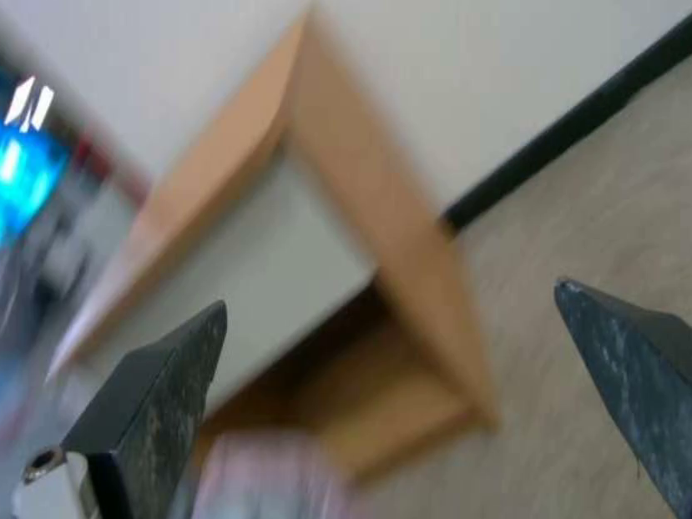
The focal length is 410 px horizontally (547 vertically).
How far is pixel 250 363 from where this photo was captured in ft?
1.80

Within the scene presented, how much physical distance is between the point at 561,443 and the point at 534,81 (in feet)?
1.51

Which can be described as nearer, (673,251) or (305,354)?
(673,251)

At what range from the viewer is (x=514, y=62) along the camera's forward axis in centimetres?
68.7

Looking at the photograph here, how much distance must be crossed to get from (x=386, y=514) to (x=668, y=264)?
19.01 inches

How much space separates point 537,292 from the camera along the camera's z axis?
648 mm

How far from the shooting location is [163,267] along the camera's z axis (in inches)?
17.92

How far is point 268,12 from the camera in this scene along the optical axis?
2.161ft

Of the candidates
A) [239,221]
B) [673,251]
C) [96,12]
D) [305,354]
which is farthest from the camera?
[305,354]

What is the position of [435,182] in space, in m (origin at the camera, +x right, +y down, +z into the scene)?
(0.177, -0.115, 0.802)

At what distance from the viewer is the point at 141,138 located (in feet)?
2.54

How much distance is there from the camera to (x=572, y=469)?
0.48 metres

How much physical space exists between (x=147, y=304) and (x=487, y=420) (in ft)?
1.53

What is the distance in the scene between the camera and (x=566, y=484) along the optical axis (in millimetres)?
476

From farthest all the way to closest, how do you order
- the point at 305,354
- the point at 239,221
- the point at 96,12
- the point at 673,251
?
1. the point at 305,354
2. the point at 96,12
3. the point at 673,251
4. the point at 239,221

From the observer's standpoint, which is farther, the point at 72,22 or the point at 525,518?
the point at 72,22

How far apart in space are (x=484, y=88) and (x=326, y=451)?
0.54m

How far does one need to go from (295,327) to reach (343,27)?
0.38 m

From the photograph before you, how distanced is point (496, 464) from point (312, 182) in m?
0.39

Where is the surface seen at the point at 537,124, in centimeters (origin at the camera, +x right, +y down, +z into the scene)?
(35.7, -18.8, 74.3)

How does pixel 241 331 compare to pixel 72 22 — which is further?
pixel 72 22

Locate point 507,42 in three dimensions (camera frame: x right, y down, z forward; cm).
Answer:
(27.0, -27.3, 67.2)

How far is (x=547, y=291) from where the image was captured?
2.082 feet
